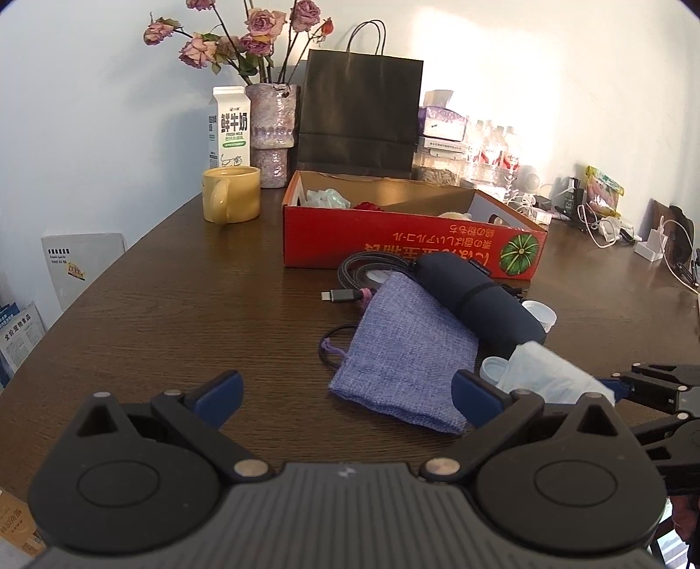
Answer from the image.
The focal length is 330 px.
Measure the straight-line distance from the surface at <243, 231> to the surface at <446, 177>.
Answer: 47.7cm
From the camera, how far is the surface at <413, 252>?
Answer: 35.5cm
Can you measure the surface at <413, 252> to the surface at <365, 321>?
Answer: 14.3cm
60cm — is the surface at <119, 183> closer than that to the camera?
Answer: nope
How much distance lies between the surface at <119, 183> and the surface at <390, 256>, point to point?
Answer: 86.1cm
